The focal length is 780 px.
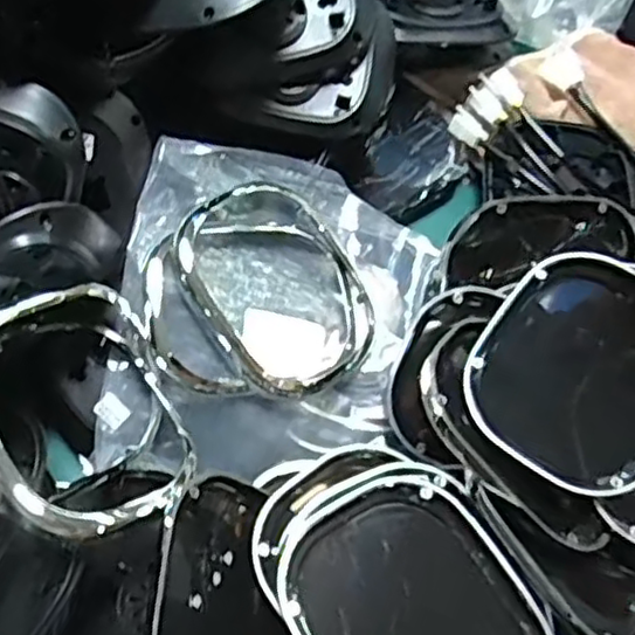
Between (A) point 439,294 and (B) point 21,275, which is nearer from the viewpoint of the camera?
(B) point 21,275

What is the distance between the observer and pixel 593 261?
1.628 feet

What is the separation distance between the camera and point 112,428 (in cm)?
48.6

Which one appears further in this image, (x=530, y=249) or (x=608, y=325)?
(x=530, y=249)

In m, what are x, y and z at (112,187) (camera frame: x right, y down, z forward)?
(-0.131, -0.082, 0.489)

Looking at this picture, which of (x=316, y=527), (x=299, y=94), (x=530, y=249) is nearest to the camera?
(x=316, y=527)

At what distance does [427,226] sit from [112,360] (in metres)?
0.308

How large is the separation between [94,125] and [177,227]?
8.0 centimetres

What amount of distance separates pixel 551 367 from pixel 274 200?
212 mm

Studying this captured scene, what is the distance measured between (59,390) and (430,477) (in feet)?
0.784

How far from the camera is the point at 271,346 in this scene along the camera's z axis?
51.9 centimetres

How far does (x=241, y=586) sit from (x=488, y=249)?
1.003 feet

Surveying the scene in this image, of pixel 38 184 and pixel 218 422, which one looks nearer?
pixel 38 184

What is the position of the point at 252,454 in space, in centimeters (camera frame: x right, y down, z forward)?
(-4.3, 8.8, 49.3)

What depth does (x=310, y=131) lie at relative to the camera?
1.791 ft

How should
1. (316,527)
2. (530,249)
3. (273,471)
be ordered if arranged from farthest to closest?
(530,249), (273,471), (316,527)

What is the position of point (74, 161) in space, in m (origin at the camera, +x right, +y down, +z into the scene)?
(-0.143, -0.091, 0.447)

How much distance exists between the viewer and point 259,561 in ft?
1.390

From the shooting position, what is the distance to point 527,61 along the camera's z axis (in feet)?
2.150

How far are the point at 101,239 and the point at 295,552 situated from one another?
8.38 inches

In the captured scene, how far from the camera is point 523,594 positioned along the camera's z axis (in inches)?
16.34

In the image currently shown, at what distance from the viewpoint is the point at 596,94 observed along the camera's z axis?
2.139ft

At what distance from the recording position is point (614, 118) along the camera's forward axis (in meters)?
0.648
